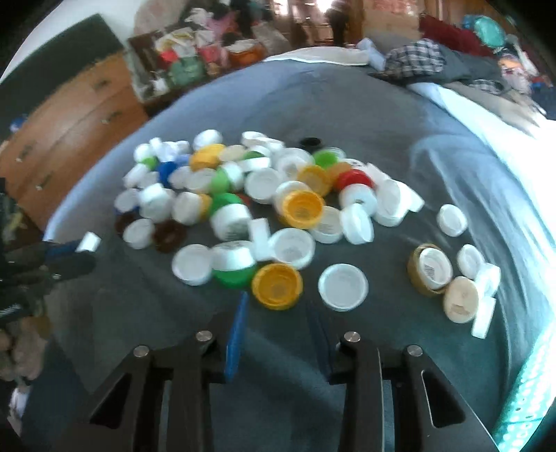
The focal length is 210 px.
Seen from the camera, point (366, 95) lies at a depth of 35.6 cm.
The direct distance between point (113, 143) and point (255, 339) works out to 112.5 cm.
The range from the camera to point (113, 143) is 74.1 cm.
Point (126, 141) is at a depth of 36.3 cm.
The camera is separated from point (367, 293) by 13.3 cm.
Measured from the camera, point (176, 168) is 23.0 cm away.
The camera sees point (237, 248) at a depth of 14.0 cm.
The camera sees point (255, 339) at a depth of 11.9 cm.
